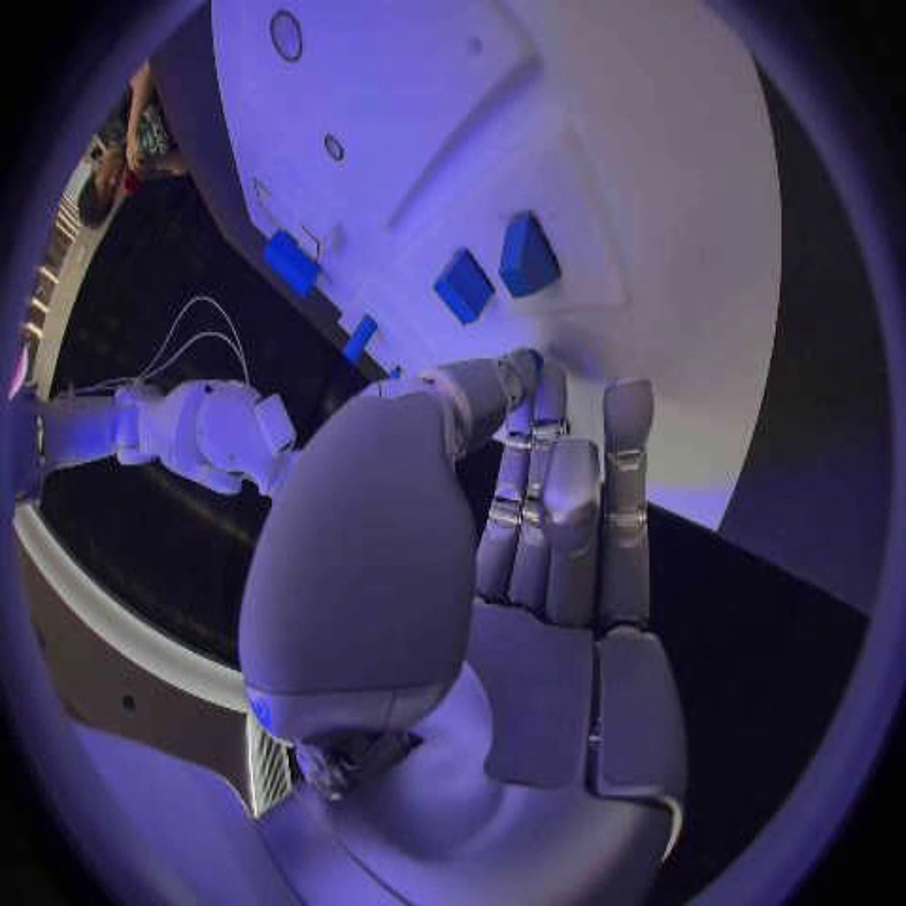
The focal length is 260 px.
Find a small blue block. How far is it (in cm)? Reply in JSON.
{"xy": [463, 284], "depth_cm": 9.6}
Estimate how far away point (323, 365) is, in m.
0.67
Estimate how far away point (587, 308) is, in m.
0.09
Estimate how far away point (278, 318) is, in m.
0.62
